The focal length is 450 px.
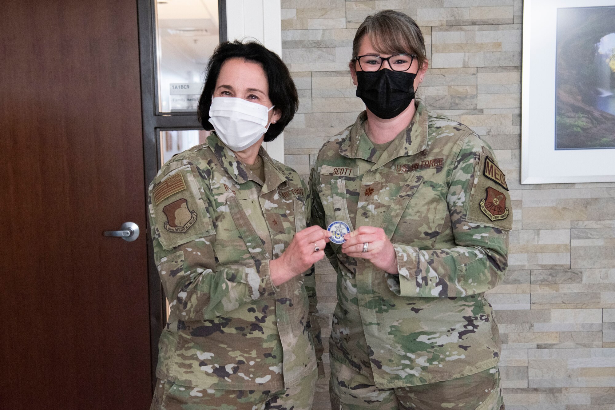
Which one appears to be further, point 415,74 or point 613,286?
point 613,286

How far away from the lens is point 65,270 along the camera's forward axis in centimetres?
210

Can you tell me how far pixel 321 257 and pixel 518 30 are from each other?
1.50 meters

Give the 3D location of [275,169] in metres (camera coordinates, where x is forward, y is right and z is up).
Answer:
(1.46, -0.10, 0.12)

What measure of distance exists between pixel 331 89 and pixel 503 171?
0.86 m

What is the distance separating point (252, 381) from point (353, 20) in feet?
5.01

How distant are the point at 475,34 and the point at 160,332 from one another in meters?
1.97

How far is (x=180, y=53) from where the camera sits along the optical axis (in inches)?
82.0

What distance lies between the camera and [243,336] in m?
1.29

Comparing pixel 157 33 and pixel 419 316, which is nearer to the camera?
pixel 419 316

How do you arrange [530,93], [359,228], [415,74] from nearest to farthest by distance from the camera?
[359,228] → [415,74] → [530,93]

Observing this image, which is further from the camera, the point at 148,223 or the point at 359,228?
the point at 148,223

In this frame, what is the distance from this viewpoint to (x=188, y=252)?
1.21 m

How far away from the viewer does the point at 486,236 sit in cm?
124

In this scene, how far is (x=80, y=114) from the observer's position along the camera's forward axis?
6.76ft

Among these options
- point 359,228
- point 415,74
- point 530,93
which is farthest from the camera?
point 530,93

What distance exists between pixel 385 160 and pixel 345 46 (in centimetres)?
85

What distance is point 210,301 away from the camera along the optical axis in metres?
1.17

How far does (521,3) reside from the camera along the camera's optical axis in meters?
1.97

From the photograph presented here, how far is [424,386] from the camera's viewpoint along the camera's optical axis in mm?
1309

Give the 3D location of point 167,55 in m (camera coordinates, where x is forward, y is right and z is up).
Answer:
(2.08, -0.64, 0.69)

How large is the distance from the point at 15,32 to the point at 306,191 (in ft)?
5.15

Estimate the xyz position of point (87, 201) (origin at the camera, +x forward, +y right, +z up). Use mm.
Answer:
(2084, -1013, 18)
